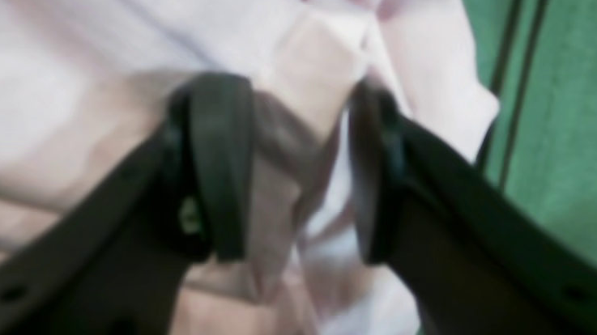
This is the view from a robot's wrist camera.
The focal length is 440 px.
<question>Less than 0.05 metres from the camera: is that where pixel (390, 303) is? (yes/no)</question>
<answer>no</answer>
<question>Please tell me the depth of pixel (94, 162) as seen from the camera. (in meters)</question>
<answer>0.111</answer>
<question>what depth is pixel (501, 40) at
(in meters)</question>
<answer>0.121</answer>
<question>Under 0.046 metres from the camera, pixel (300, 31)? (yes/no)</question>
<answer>no</answer>
